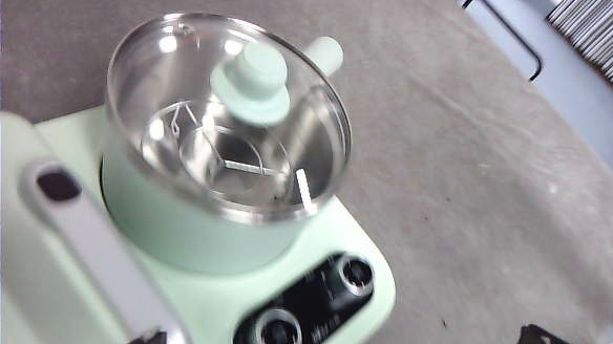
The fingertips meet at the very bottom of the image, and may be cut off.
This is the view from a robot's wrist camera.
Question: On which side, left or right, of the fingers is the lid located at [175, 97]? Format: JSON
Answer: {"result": "left"}

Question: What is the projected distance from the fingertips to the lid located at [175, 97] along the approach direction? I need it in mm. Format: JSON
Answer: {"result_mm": 232}

